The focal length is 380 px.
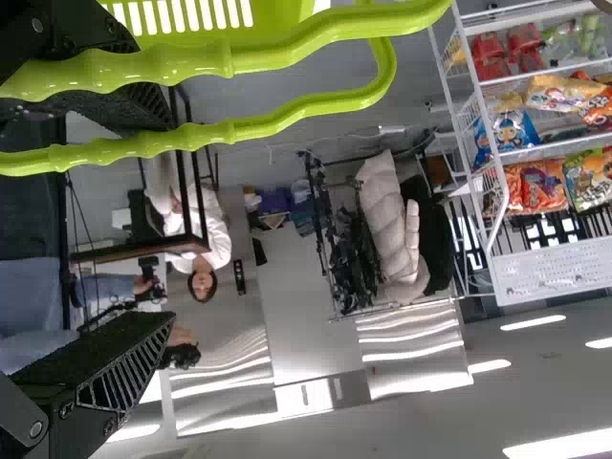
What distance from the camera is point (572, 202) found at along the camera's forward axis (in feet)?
4.89

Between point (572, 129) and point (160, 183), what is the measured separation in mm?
2202

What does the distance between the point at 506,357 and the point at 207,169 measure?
4955 millimetres

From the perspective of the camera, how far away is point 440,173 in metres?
3.79

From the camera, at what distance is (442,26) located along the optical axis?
2.02m

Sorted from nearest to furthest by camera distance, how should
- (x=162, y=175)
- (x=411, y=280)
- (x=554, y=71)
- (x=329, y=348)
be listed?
(x=554, y=71) → (x=162, y=175) → (x=411, y=280) → (x=329, y=348)

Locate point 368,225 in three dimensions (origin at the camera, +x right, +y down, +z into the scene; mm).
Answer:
(577, -6, 3430)

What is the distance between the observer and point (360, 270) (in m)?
3.25

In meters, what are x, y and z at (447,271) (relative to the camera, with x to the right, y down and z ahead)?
(1.205, 0.385, 3.187)

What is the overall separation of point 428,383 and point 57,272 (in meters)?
3.47

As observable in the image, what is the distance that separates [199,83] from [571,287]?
2127 millimetres

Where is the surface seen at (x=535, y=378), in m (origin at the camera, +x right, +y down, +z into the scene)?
(2.667, 1.771, 4.316)

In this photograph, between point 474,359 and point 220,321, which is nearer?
point 220,321

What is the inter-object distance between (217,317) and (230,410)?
0.91 meters

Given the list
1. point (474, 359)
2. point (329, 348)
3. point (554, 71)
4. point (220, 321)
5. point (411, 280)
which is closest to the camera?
point (554, 71)

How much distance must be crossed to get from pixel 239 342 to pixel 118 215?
1.88 meters

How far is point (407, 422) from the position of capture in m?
3.76

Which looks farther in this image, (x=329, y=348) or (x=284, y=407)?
(x=329, y=348)

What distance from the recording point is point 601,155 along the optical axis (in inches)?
57.05

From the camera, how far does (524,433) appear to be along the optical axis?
3.09 m

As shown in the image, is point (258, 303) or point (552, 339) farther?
point (552, 339)

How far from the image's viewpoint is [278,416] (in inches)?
143.12

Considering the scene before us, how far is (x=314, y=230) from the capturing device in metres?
4.50
